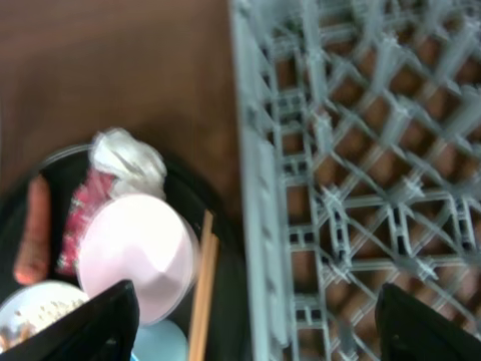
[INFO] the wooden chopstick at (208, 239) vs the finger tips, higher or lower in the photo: Higher.
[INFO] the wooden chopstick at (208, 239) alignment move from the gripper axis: Left 4.4 cm; down 11.9 cm.
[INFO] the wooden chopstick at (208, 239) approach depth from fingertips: 20.1 cm.
